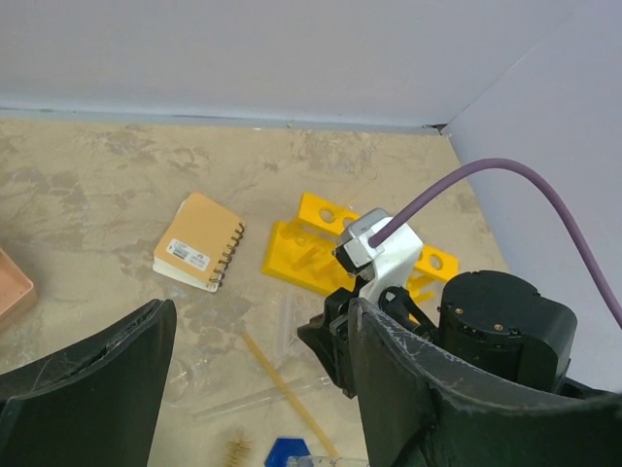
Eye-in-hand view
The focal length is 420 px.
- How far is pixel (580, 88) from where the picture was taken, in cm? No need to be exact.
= 66
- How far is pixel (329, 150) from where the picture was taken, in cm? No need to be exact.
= 68
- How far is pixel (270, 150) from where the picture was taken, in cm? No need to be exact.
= 63
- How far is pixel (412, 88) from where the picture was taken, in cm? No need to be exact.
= 71
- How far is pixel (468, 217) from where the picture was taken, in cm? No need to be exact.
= 76
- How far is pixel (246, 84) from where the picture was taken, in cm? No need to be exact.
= 58
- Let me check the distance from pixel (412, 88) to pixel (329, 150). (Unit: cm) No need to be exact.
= 18
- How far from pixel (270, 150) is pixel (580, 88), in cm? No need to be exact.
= 48
